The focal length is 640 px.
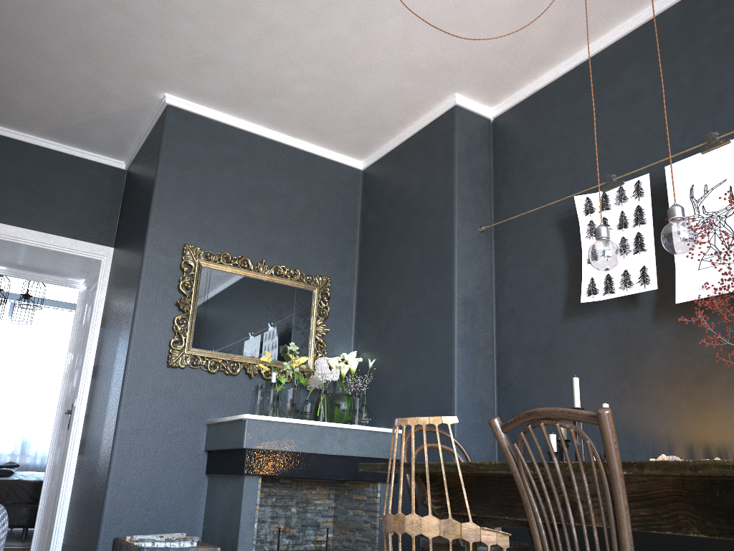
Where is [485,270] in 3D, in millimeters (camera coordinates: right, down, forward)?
(708, -93, 3792)

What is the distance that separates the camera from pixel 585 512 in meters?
1.79

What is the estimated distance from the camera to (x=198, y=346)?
152 inches

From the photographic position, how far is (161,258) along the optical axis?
3.87m

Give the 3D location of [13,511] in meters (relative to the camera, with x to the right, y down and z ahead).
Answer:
(-3.10, 1.98, 5.57)

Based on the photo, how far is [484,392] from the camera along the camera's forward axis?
3563mm

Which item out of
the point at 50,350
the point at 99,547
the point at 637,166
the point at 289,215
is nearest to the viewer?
the point at 637,166

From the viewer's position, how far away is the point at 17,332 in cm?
838

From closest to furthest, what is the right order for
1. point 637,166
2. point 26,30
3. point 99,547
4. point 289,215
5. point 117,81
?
point 637,166 → point 99,547 → point 26,30 → point 117,81 → point 289,215

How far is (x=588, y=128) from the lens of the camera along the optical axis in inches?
135

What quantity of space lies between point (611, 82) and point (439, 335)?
1.64 metres

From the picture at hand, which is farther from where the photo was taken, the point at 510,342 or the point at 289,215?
the point at 289,215

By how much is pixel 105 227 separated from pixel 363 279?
6.69 feet

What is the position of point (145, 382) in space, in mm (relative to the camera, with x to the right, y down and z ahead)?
(-1271, 553, 3652)

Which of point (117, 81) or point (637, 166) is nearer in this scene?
point (637, 166)

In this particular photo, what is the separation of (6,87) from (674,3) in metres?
3.96

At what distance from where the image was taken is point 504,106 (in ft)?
13.2

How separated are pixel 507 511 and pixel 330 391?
6.95 feet

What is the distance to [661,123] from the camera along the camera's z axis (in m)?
3.03

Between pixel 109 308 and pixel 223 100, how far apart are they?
165cm

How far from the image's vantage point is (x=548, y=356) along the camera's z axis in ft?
10.9

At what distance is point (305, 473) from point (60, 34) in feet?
9.23

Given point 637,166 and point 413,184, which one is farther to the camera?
point 413,184
